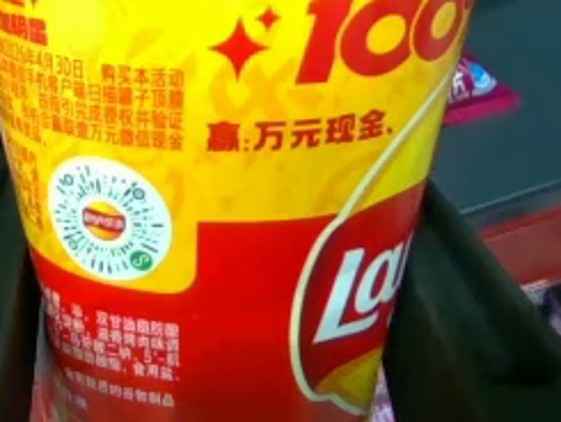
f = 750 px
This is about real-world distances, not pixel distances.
What is the Euclidean distance between the spot at (534,235) and the spot at (532,154)? Tell me briefly. Roughly 1.7 inches.
camera to the spot at (488,90) distance pls
Tell me briefly. About 16.2 inches.
Quick one: depth of the spot at (532,154)? Tell me briefly. It's about 15.1 inches away.
Work out how far the spot at (527,47) is from the spot at (509,95). Tell me briefly. Looks like 1.5 inches.
For this image, determine the depth of the spot at (509,95). Tell me briefly. That's 16.0 inches.
Estimate how far from the lens the spot at (486,83) is. Tell me briefly. The spot at (486,83) sits about 16.2 inches away.
Find the distance between the spot at (534,235) and the camera. Tell me briefly. 14.3 inches, roughly.
From this vantage point, how far off is the spot at (527,47)? Tell me briefly. It's about 16.9 inches away.
